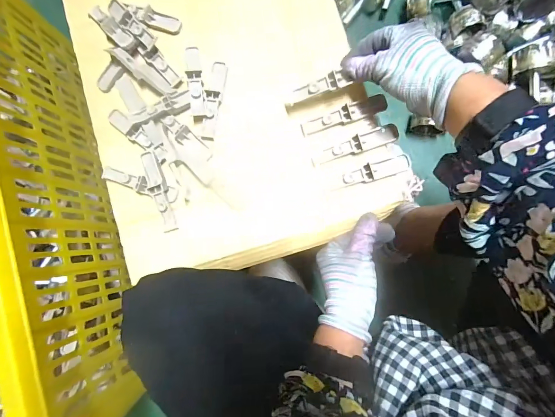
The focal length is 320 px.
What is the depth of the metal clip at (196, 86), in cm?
40.9
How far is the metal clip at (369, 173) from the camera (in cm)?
36.6
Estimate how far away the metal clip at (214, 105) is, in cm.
40.6
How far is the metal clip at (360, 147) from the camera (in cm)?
37.4
